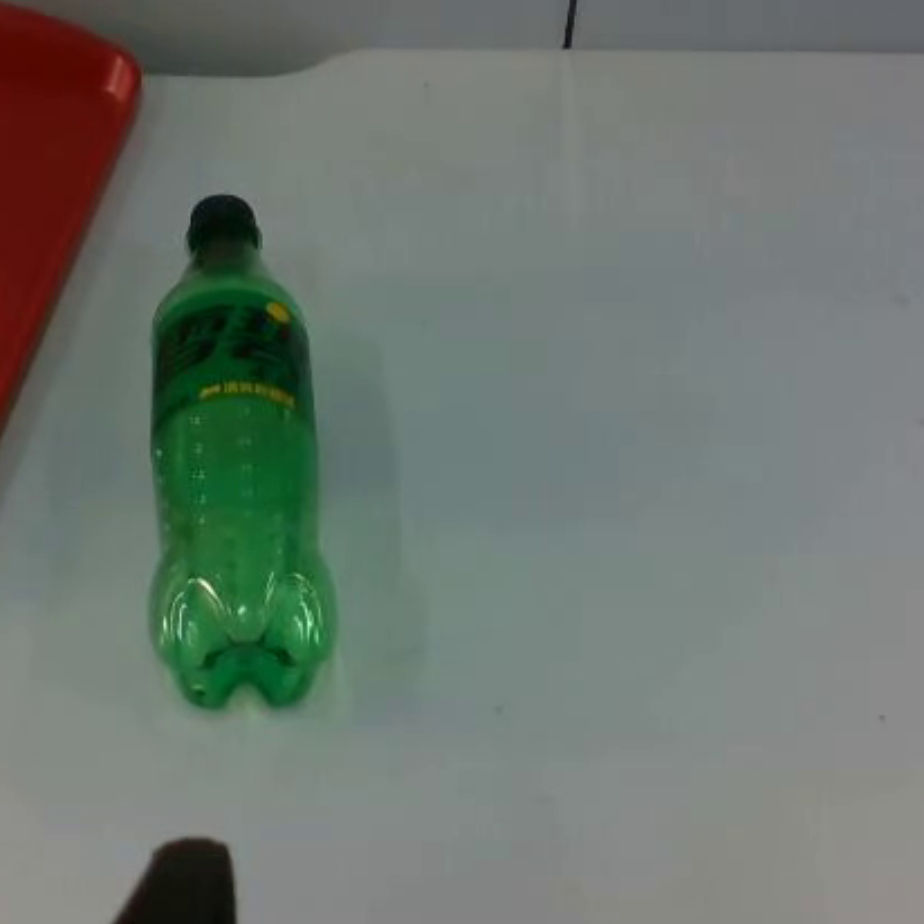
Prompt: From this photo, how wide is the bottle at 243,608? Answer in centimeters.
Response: about 5.8 centimeters

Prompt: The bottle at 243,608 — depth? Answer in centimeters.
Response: about 43.7 centimeters

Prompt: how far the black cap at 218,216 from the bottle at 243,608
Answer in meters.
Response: about 0.210 meters

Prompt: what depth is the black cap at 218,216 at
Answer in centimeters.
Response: about 57.3 centimeters

